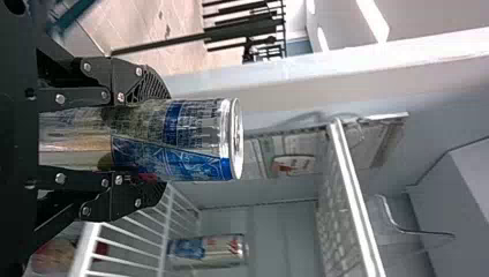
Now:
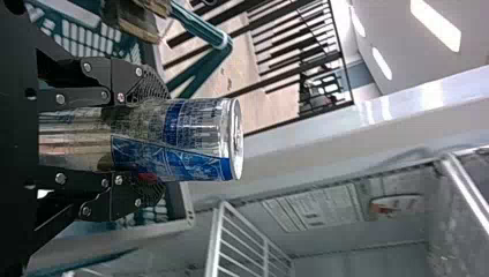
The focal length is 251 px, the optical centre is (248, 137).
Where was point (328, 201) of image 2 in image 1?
hidden
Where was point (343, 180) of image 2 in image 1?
[250, 134]
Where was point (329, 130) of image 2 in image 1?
[242, 80]
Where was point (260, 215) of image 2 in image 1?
hidden
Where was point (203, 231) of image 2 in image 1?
hidden
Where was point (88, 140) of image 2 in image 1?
moved
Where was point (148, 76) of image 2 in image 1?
on the gripper
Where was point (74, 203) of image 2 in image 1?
on the gripper
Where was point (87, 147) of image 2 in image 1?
moved
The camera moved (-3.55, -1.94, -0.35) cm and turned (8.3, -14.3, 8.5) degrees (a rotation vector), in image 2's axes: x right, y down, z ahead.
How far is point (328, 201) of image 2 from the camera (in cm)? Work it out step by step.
Match in image 1: hidden, so can't triangulate
Estimated depth ≈ 36.8 cm
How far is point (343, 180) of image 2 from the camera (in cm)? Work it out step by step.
Match in image 1: (250, 134)
Lens distortion: small
Without the rotation = (250, 134) rotated by (-8.3, 14.3, -8.5) degrees = (317, 166)
Disparity in x = 317 - 343 = -26 px
Pixels from centre = 317 - 248 = 69 px
Depth = (focal length * move right - pixels from centre * move ahead) / disparity = (251 * (-3.55) - 69 * (-0.35)) / (-26) = (-891.05 - (-24.15)) / (-26) = -866.9 / (-26) = 33.3 cm
